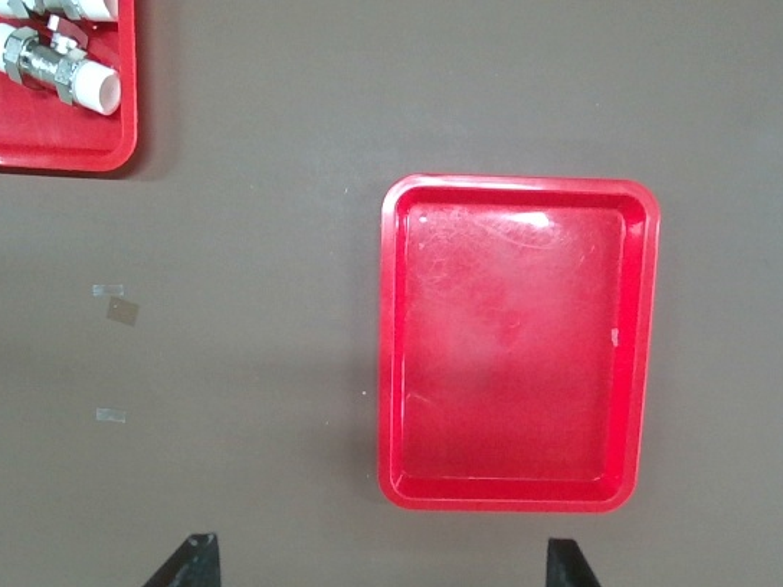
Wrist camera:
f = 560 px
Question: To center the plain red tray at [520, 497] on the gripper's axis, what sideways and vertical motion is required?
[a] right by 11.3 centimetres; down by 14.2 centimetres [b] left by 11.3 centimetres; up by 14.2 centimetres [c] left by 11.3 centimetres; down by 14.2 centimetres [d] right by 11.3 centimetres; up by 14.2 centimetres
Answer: [a]

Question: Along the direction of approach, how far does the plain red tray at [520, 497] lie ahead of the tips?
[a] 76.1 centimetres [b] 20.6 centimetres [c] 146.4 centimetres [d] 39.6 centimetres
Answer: [d]

